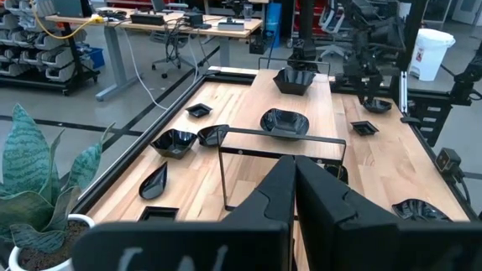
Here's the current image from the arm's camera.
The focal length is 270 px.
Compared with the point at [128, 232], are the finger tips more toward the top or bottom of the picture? The finger tips are nearer the top of the picture than the point at [128, 232].
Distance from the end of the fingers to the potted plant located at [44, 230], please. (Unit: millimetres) 387mm in a straight line.
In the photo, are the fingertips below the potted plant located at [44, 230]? No.
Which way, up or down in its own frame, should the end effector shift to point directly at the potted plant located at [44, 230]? It's down.
